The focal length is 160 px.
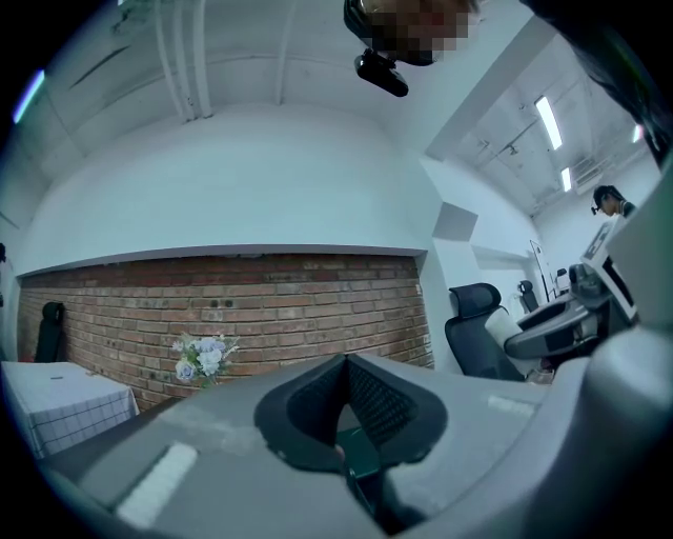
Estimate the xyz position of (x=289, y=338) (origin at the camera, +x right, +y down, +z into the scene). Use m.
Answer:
(-0.218, 0.291, 0.645)

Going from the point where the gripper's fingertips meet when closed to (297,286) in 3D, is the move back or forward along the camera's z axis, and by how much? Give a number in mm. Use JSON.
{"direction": "forward", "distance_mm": 617}

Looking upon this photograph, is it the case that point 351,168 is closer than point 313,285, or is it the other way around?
point 313,285

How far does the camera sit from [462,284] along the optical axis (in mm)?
769

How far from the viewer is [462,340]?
0.544 metres

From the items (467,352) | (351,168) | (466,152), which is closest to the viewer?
(467,352)

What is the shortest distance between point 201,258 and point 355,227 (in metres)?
0.784

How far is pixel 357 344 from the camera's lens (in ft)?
2.336

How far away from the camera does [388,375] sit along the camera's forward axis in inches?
2.98

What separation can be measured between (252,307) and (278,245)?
29.8 centimetres

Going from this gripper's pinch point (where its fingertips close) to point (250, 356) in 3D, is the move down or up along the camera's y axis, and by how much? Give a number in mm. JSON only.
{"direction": "down", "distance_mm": 305}

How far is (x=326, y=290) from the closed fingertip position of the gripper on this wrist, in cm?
65.5

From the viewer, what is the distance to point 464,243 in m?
0.900

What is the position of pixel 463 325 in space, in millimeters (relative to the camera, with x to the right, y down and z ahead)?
(544, 237, 575)

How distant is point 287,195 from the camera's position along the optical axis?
714mm

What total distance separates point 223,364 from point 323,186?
89.8 cm

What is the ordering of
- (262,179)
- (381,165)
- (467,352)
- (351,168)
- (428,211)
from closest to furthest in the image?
(467,352), (262,179), (428,211), (351,168), (381,165)

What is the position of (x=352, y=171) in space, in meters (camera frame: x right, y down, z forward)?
(0.083, -0.642, 0.904)

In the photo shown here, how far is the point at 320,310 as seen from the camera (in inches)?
28.43

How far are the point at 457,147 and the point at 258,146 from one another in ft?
8.270

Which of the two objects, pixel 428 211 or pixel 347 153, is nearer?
pixel 428 211

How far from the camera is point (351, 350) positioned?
69.7 cm

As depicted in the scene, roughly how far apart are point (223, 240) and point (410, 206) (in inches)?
41.40

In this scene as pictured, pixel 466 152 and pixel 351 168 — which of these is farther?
pixel 466 152

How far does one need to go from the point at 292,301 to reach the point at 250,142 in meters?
1.044

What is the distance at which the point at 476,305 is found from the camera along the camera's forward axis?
1.991ft

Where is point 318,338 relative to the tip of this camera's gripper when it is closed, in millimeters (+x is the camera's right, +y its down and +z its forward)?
(-105, 246, 567)
